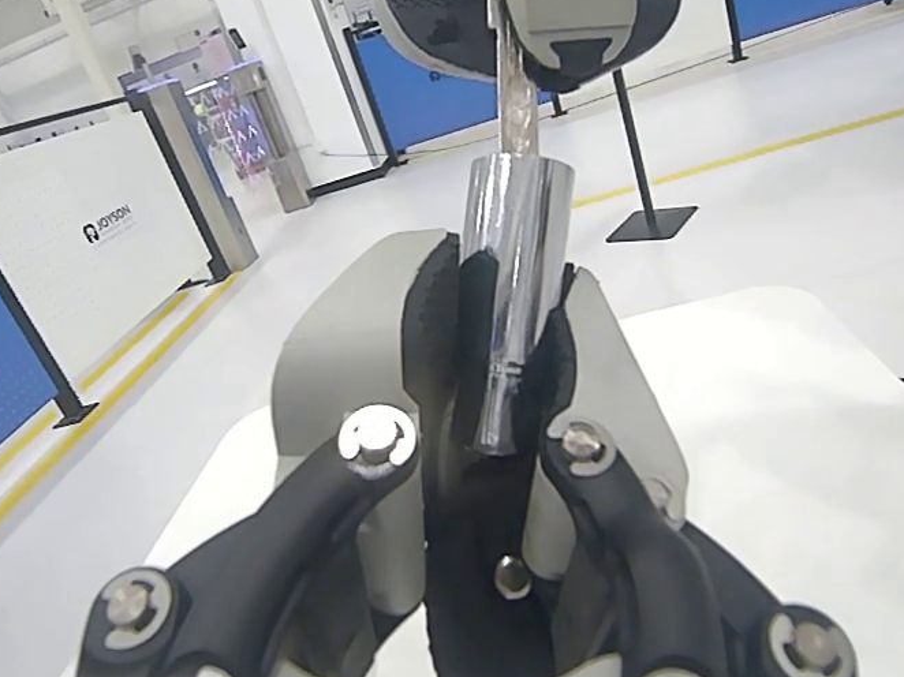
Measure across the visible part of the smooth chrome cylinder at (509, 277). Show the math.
Real size ≈ 5.1 cm
Opposite edges: (489, 454), (524, 156)
Size in pixels = √((524 - 489)² + (454 - 156)²) = 300 px
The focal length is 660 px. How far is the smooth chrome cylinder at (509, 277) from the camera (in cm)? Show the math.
Distance = focal length × real size / size in pixels = 660 × 5.1 / 300 = 11.2 cm
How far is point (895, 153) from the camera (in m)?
2.405
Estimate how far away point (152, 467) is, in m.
2.085
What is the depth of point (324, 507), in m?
0.075
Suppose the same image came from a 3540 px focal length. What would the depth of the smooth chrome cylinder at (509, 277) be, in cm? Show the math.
Distance = focal length × real size / size in pixels = 3540 × 5.1 / 300 = 60.2 cm
